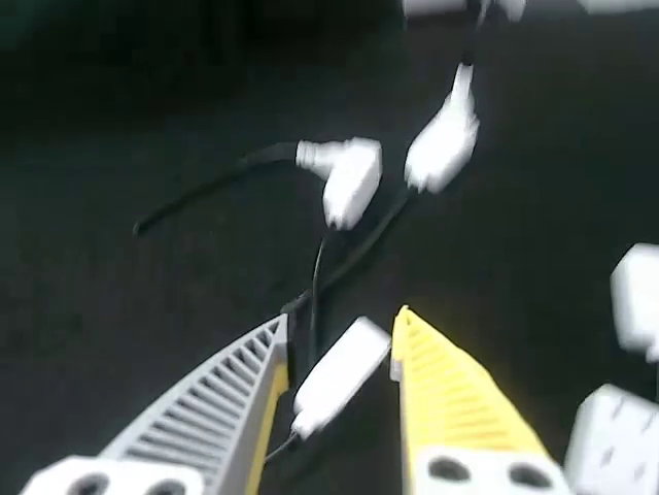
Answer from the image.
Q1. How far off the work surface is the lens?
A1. 233 millimeters.

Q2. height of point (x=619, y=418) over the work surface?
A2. 22 millimeters.

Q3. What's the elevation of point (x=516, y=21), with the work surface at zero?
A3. 0 millimeters.

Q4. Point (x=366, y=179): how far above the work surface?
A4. 18 millimeters.

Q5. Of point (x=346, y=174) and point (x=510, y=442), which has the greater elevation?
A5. Point (x=510, y=442).

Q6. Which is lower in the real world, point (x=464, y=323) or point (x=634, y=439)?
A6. Point (x=464, y=323).

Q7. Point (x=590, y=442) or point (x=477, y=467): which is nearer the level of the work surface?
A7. Point (x=590, y=442).

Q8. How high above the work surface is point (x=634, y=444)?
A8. 22 millimeters.

